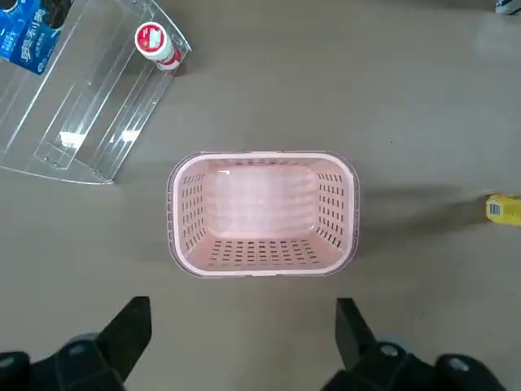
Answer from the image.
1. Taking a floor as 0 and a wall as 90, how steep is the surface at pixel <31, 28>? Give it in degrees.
around 81°
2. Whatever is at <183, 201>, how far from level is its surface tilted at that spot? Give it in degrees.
around 84°
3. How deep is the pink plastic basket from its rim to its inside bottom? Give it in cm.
around 17.2 centimeters
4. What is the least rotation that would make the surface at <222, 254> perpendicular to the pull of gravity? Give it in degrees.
around 85°
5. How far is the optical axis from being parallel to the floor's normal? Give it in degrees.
around 6°
